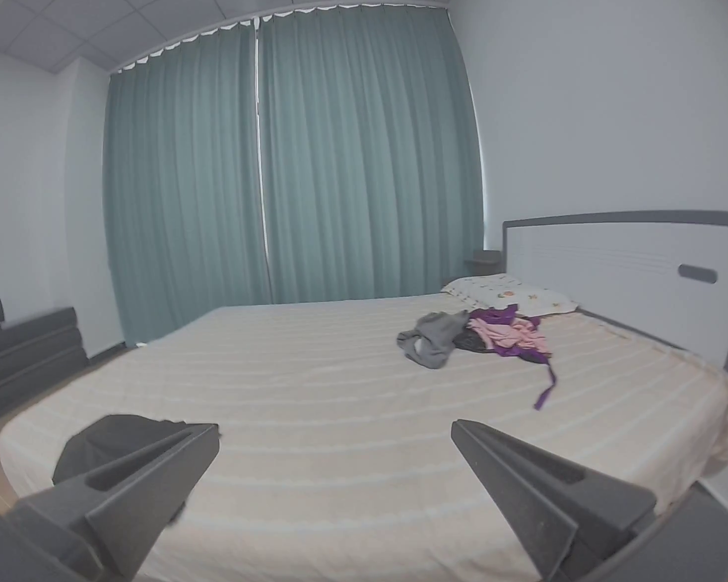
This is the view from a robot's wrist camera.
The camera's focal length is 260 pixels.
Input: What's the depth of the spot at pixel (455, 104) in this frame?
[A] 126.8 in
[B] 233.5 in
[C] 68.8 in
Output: C
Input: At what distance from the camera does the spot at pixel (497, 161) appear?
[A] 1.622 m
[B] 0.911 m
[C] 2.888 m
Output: A
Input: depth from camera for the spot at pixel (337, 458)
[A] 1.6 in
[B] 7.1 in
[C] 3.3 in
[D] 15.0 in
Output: D
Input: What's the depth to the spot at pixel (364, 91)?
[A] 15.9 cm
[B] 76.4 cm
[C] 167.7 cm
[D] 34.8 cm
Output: C
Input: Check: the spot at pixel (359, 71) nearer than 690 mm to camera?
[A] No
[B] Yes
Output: A
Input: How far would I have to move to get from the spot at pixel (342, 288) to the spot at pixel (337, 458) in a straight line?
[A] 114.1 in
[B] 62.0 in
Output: B
